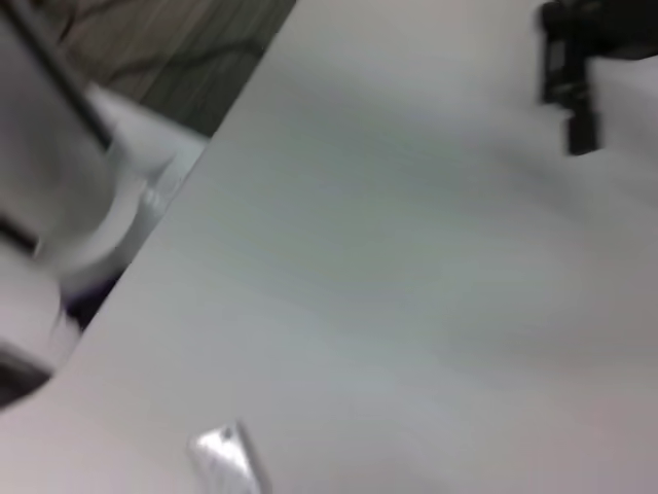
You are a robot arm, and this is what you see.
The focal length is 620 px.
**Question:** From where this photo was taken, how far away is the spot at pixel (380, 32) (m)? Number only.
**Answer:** 0.412

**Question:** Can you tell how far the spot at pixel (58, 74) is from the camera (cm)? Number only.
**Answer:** 66.6

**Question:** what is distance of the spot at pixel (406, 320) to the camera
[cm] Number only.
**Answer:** 34.6

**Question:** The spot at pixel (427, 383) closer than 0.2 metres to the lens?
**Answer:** no

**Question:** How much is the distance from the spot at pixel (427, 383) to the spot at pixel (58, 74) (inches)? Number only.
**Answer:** 21.3

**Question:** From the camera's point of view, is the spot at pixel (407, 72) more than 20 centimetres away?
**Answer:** yes

